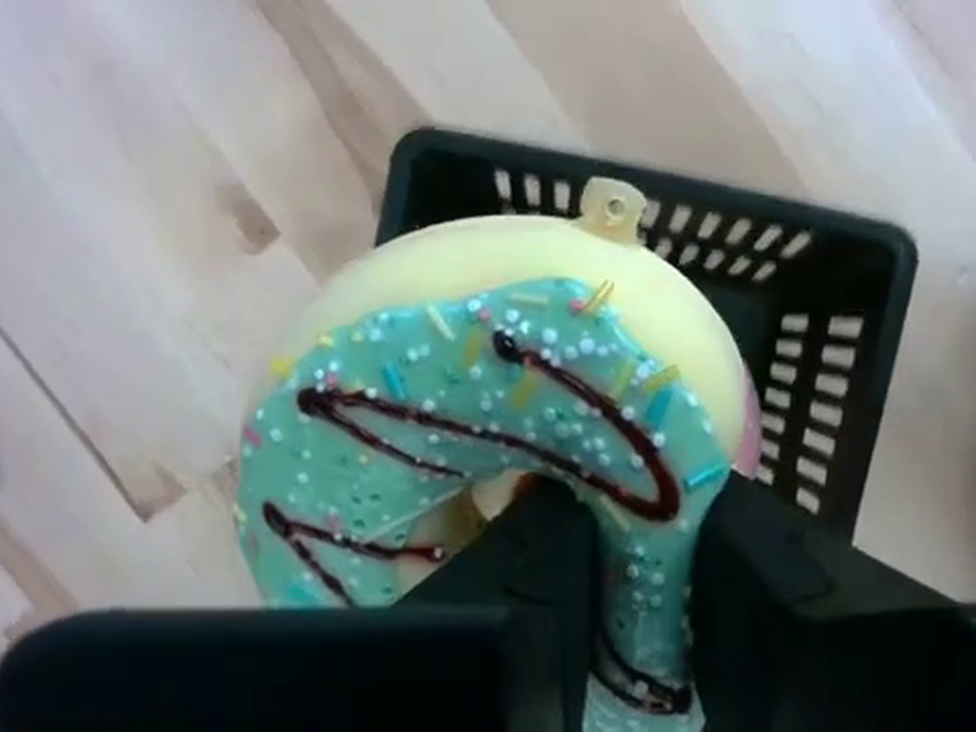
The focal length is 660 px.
> Say how far the tool tip is from the small black basket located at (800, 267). [centimetres] A rough figure will do. Return JSON.
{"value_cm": 8}
> What vertical jog, in the gripper's frame, puts the fingertips in line with the doughnut located at (507, 352)? [centimetres] A rough figure will do. Return JSON. Use signs: + is down.
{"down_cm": -3}
> Is the doughnut located at (507, 352) leftward or rightward of the gripper? Return JSON.
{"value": "left"}
